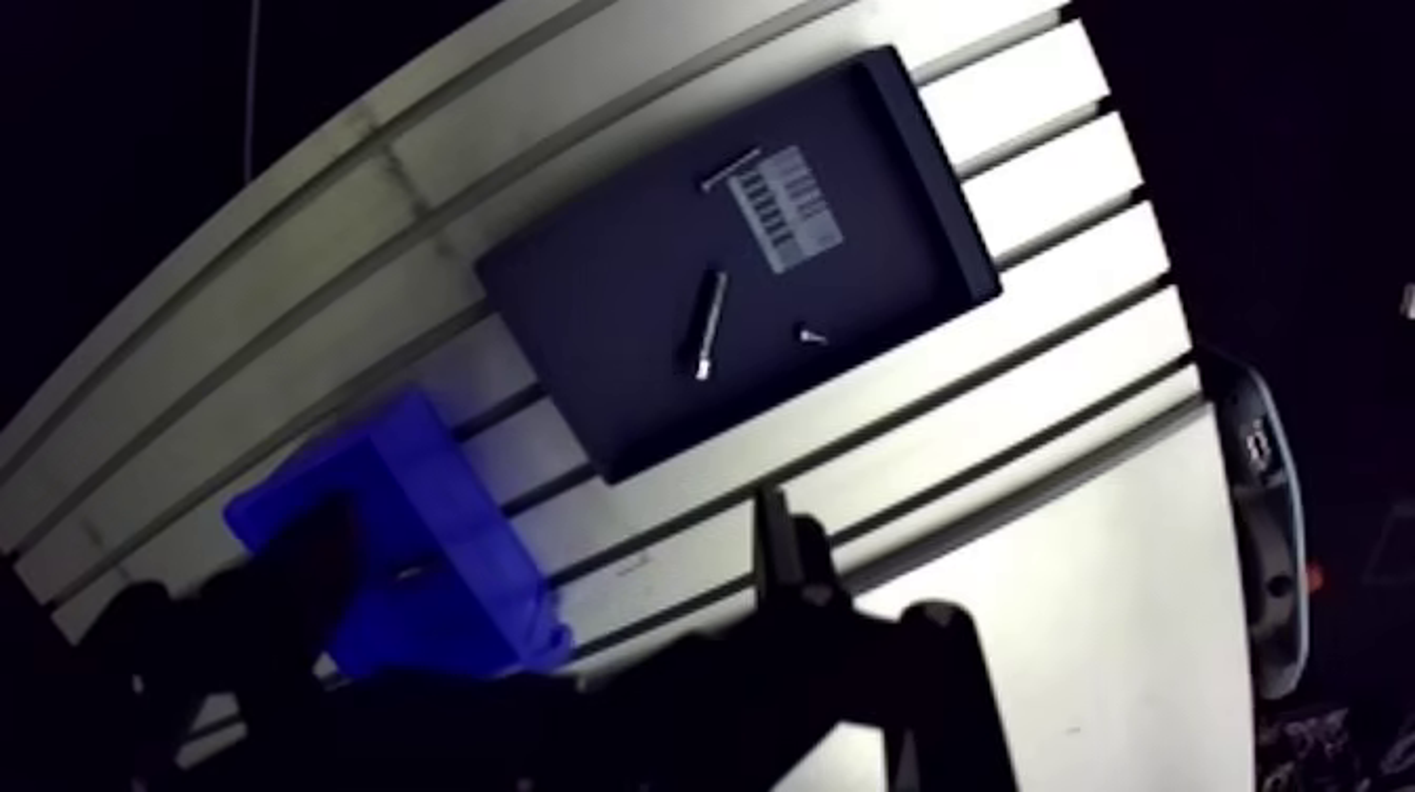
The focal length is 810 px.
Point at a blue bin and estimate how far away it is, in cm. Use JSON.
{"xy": [449, 614], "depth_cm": 44.5}
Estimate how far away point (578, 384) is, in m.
0.391
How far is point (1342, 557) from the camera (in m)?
1.548
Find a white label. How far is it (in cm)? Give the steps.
Location: (778, 194)
Edge pixels: (762, 161), (810, 258)
Size in the image = sqrt((810 - 762)^2 + (258 - 161)^2) = 108 px
Physical size: about 5.0 cm
Distance from the camera = focal length * physical size / size in the image = 810 * 5.0 / 108 = 37.5 cm
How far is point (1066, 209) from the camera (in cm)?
36.2
